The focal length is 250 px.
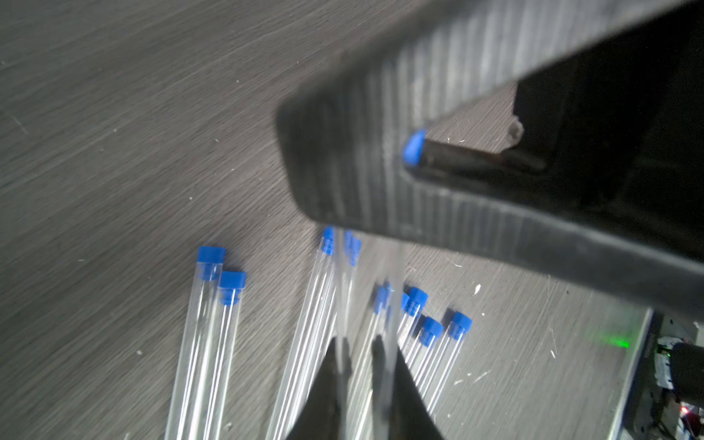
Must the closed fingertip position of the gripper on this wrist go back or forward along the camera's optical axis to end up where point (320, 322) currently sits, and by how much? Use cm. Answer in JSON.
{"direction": "forward", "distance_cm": 9.3}

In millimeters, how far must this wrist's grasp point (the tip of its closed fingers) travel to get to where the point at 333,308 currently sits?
101

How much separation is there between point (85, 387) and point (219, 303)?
0.251 feet

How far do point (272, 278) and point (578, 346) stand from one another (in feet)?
1.127

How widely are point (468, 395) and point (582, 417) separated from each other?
0.514 feet

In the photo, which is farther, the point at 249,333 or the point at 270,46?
the point at 270,46

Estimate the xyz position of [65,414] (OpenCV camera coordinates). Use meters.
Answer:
(-0.161, 0.104, 0.137)

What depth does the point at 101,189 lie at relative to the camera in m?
0.159

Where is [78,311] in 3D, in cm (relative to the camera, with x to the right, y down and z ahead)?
(-16.4, 5.4, 14.5)

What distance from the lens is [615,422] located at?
277 millimetres

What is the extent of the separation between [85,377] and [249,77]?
21.4 cm

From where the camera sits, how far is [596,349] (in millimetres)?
287

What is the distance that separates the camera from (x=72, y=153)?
15.7 cm

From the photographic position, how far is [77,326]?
0.473ft

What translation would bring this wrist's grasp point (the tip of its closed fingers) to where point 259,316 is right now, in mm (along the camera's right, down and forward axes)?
(-68, 18, 81)

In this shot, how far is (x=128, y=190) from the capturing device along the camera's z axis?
0.164 metres

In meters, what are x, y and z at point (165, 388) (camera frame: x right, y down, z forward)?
(-0.118, 0.101, 0.153)

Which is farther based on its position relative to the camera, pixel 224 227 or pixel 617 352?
pixel 617 352

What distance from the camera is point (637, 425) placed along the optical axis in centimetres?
27.3

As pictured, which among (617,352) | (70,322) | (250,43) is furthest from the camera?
(617,352)

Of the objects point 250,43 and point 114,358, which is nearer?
point 114,358

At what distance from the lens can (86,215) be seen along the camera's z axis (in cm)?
15.4

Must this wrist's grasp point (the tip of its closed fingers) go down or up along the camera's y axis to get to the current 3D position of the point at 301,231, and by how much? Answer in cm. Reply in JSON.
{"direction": "up", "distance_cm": 3.8}

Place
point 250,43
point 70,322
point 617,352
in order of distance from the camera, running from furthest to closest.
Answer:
point 617,352, point 250,43, point 70,322

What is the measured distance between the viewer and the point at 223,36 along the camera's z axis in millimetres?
201

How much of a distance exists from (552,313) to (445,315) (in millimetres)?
144

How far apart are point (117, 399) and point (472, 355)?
0.873ft
